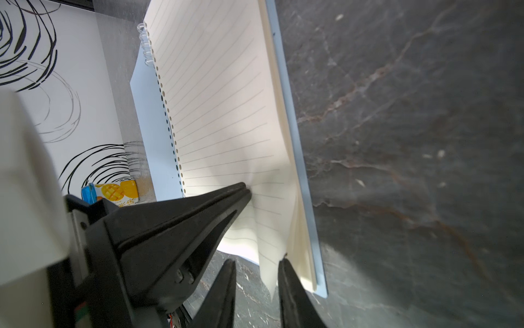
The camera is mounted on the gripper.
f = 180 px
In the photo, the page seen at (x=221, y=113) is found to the left of the gripper.
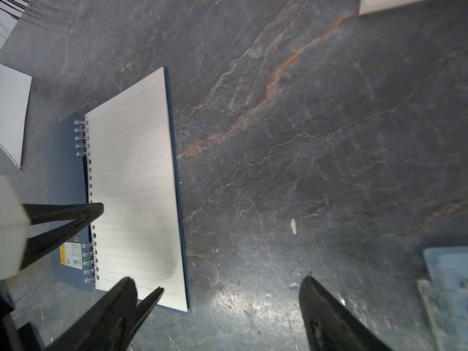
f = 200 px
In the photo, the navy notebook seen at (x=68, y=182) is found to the left of the gripper.
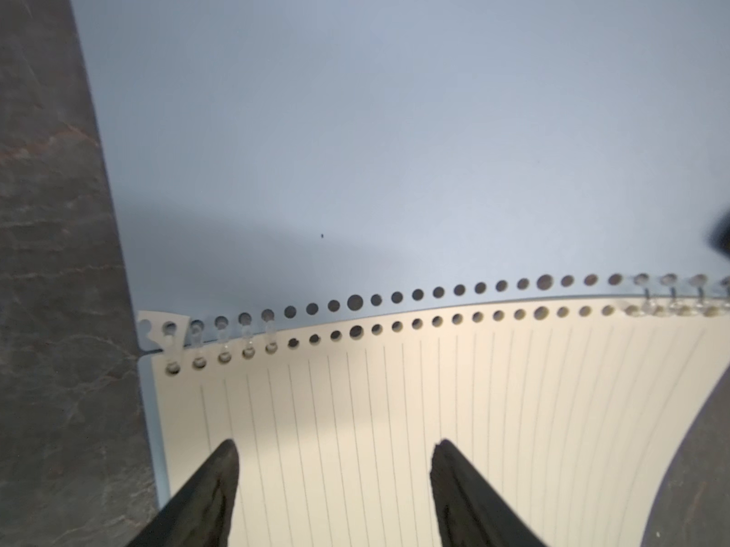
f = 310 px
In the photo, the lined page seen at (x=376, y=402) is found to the right of the gripper.
